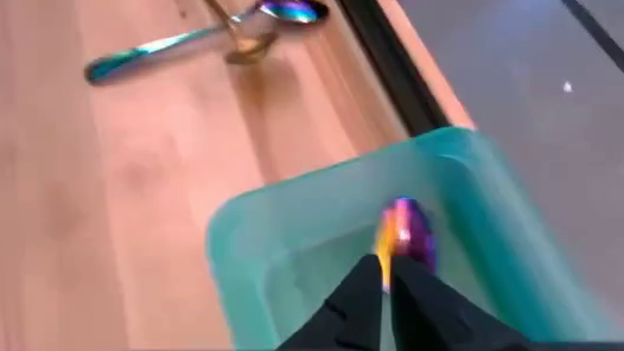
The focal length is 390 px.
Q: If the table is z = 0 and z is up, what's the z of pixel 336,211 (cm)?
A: 4.3 cm.
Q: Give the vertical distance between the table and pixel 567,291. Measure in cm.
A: 5.3 cm.
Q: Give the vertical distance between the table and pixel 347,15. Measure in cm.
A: 0.0 cm.
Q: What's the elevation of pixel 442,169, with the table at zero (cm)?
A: 4.5 cm.
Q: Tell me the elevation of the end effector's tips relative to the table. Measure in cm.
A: 10.2 cm.
